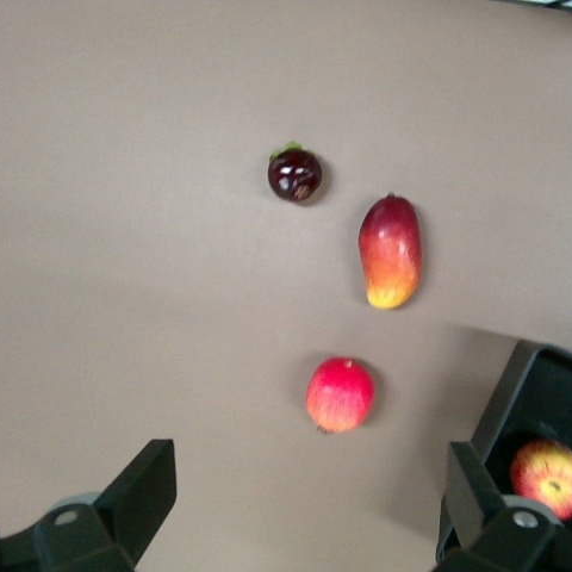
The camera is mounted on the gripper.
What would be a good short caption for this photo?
Fruit on a table beside a black bin
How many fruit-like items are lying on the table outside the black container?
Three
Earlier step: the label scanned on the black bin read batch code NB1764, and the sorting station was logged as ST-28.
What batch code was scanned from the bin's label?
The batch code scanned from the bin's label was NB1764.
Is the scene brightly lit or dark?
Brightly lit, with soft shadows
closest to fingertips? the box at (515, 393) / the apple at (549, 477)
box
